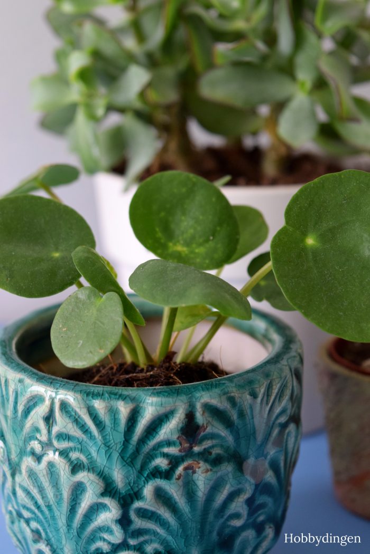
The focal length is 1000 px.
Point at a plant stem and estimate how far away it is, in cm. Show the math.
Pixel: (223, 318)
Edge pixels: (187, 361), (270, 262)
Size in pixels = sqrt((270 - 187)^2 + (361 - 262)^2) = 129 px
Real size: about 5.6 cm
Depth = focal length * real size / size in pixels = 1000 * 5.6 / 129 = 43.4 cm
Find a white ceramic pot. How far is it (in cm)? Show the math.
Pixel: (234, 273)
Edge pixels: (96, 175), (318, 345)
Size in pixels = sqrt((318 - 96)^2 + (345 - 175)^2) = 280 px
Real size: about 16.0 cm
Depth = focal length * real size / size in pixels = 1000 * 16.0 / 280 = 57.1 cm
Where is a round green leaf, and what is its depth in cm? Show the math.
Pixel: (187, 288)
Edge pixels: (132, 274), (249, 306)
Size in pixels = sqrt((249 - 132)^2 + (306 - 274)^2) = 121 px
Real size: about 4.5 cm
Depth = focal length * real size / size in pixels = 1000 * 4.5 / 121 = 37.2 cm
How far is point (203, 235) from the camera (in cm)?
40.9
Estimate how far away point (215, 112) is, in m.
0.593
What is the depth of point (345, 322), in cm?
37.9
